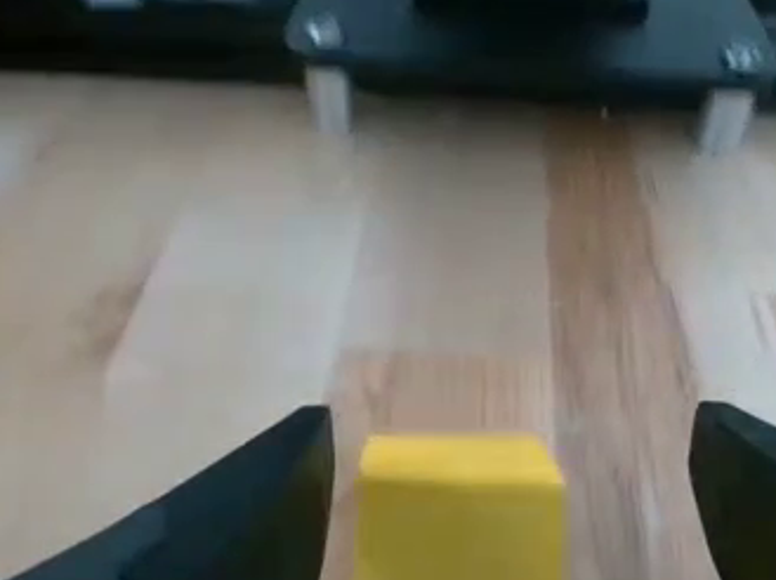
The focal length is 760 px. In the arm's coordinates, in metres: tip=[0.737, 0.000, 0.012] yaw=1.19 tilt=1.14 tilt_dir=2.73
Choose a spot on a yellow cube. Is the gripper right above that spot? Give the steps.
Yellow cube: at (458, 548)
Going straight down, the gripper lands at: (520, 441)
Gap right in the image ≈ -0.008 m
Gap up in the image ≈ -0.014 m
Image right, in the arm's axes = (cos(yaw), sin(yaw)) = (cos(1.19), sin(1.19)) = (0.372, 0.928)
Image up, in the arm's axes = (-sin(yaw), cos(yaw)) = (-0.928, 0.372)
Move = gap right · image right + gap up · image up = -0.008 · (0.372, 0.928) + (-0.014) · (-0.928, 0.372) = (0.010, -0.013) m
Goal = tip + move = (0.737, 0.000) + (0.010, -0.013) = (0.747, -0.013) m
Distance to move = √(0.010² + (-0.013)²) = 0.016 m
Lined up (within 0.02 m)? 0.016 < 0.02, so yes
